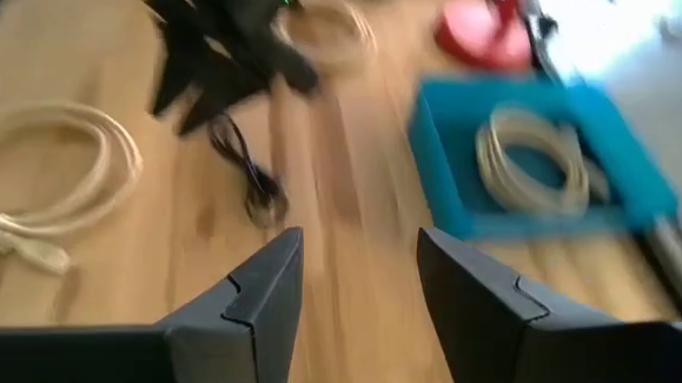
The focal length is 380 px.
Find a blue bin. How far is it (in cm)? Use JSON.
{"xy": [457, 103], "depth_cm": 47.5}
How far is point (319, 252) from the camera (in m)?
0.364
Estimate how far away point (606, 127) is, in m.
0.470
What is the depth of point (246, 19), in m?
0.279
